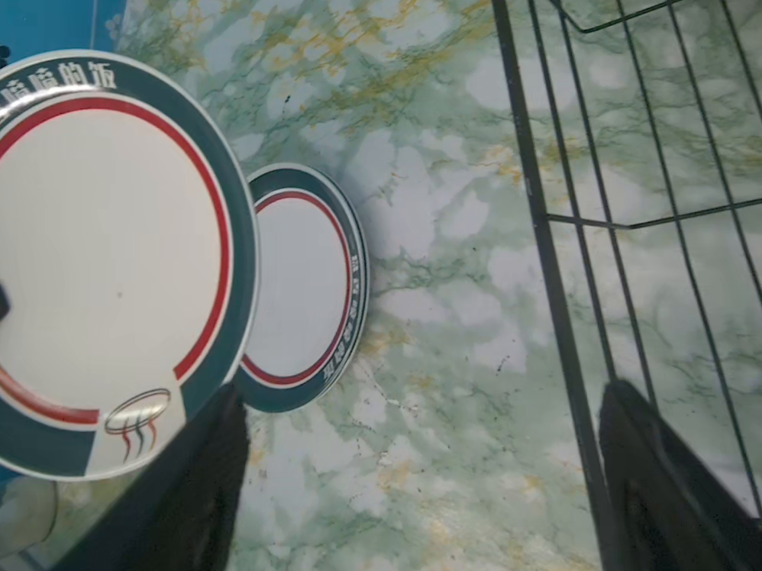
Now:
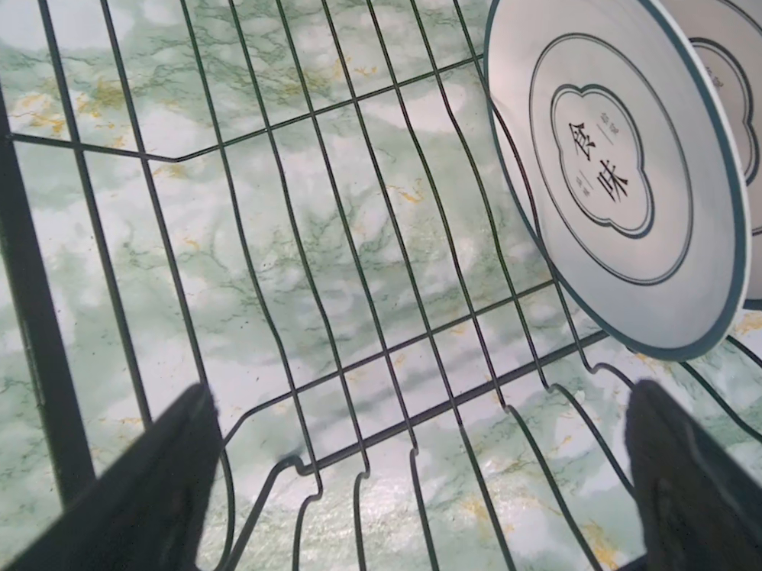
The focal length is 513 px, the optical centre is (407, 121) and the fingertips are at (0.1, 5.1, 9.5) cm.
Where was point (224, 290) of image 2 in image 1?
[668, 368]
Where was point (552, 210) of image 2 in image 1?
out of view
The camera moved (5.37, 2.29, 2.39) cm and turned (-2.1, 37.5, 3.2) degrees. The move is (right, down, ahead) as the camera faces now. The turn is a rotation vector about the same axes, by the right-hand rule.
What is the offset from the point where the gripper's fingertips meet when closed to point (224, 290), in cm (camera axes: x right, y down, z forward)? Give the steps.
In image 1: (668, 368)
Lens distortion: small
With the camera's turn undone = (668, 368) rotated by (2.1, -37.5, -3.2) degrees = (322, 318)
Disparity in x = 322 − 224 = 98 px
Pixels from centre = 322 − 407 = -85 px
Depth = (focal length × move right − pixels from centre × move ahead) / disparity = (513 × 5.37 − (-85) × 2.39) / 98 = (2754.81 − (-203.15)) / 98 = 2957.96 / 98 = 30.2 cm
Right of the camera ≈ -10.8 cm
Down from the camera ≈ 9.3 cm
From the fingertips = (right, down, depth) − fingertips = (-10.8, 9.3, 30.2) − (0.1, 5.1, 9.5) = (-10.9, 4.2, 20.7) cm
Between the fingers? no
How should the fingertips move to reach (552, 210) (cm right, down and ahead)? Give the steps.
In image 1: out of view, so can't triangulate
Depth ≈ 27.7 cm
Right of the camera ≈ 7.8 cm
Down from the camera ≈ 4.5 cm
From the fingertips = (right, down, depth) − fingertips = (7.8, 4.5, 27.7) − (0.1, 5.1, 9.5) = (7.7, -0.6, 18.2) cm
Between the fingers? no
